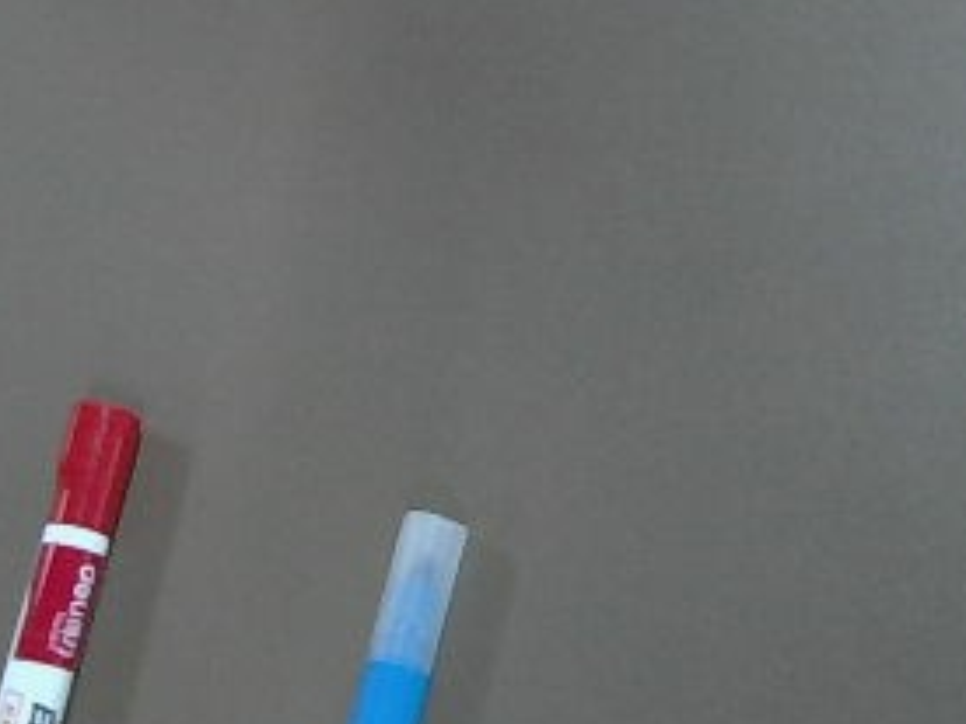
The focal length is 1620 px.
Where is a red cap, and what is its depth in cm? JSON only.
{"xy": [103, 435], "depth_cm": 39.0}
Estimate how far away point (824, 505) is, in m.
0.370
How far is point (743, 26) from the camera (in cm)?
41.3
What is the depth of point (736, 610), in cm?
36.5
